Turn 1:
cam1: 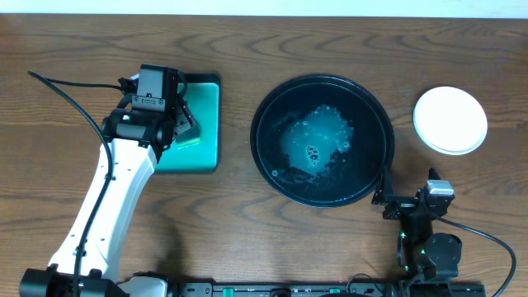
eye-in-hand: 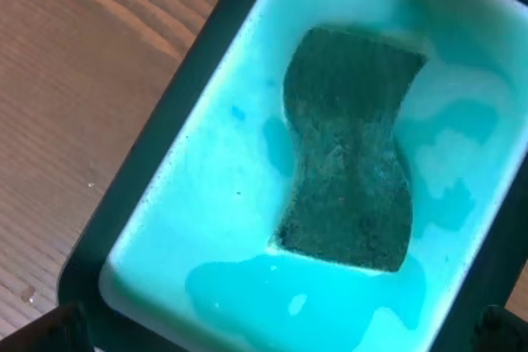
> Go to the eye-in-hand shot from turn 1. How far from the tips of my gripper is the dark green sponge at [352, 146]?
0.146 metres.
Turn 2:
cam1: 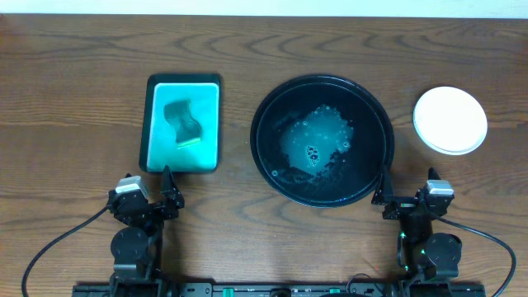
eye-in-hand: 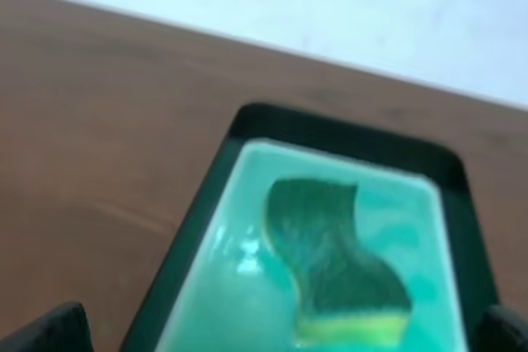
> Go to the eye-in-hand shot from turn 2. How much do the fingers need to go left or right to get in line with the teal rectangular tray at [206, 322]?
Left: 0.042 metres.
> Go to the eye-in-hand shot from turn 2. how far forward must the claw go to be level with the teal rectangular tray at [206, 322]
0.129 metres.
